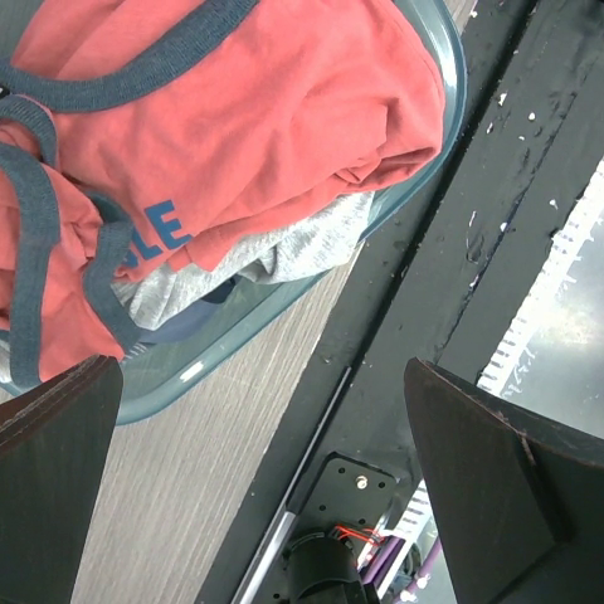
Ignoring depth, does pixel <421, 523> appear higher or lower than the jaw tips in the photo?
Lower
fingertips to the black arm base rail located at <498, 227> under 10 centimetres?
Nope
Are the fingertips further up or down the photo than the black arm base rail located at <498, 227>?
Down
